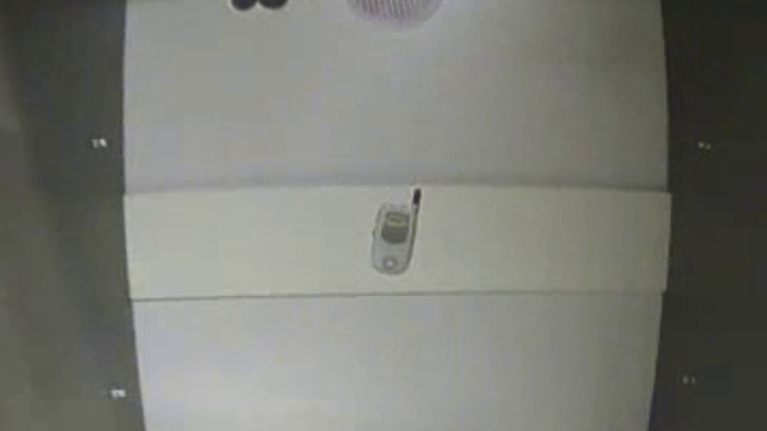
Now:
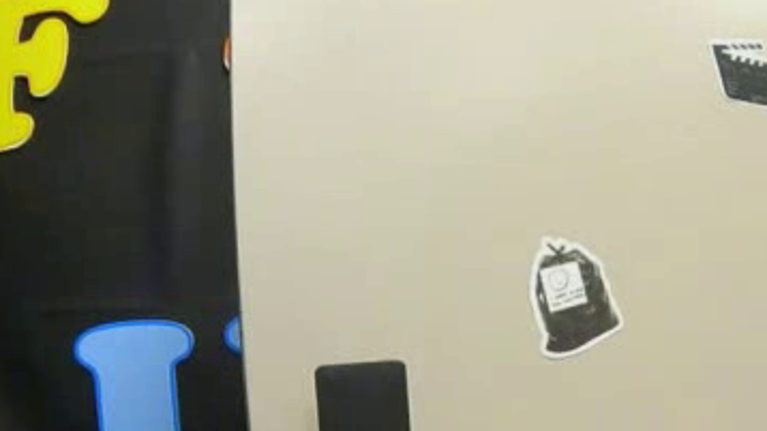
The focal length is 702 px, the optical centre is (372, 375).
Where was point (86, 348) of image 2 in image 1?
out of view
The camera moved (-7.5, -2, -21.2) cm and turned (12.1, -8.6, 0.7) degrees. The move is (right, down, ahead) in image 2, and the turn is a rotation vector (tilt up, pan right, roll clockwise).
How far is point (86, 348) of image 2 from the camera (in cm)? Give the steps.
In image 1: out of view, so can't triangulate
Depth by eye ≈ 77.5 cm
